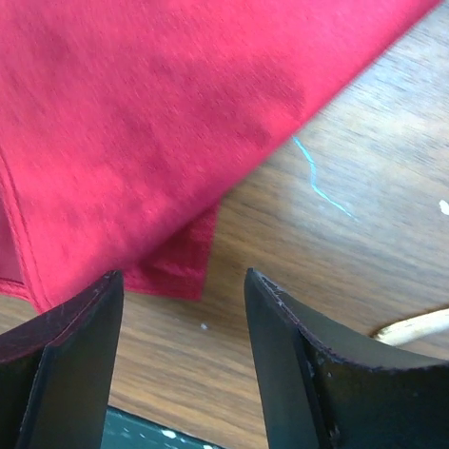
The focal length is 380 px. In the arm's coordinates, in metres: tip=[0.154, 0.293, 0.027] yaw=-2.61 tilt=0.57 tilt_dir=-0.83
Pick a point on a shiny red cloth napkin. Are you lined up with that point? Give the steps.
Shiny red cloth napkin: at (109, 118)
Going straight down, the gripper lands at: (187, 264)
Offset right in the picture: about -0.029 m
Offset up in the picture: about 0.061 m
Picture right, in the arm's axes = (cos(yaw), sin(yaw)) = (cos(-2.61), sin(-2.61)) = (-0.862, -0.507)
Picture up, in the arm's axes = (-sin(yaw), cos(yaw)) = (0.507, -0.862)
Move = offset right * picture right + offset up * picture up = -0.029 * (-0.862, -0.507) + 0.061 * (0.507, -0.862) = (0.056, -0.038) m
Goal = tip + move = (0.154, 0.293) + (0.056, -0.038) = (0.210, 0.255) m
Length of the move = sqrt(0.056^2 + (-0.038)^2) = 0.068 m
Lined up (within 0.02 m)? 0.068 >= 0.02, so no
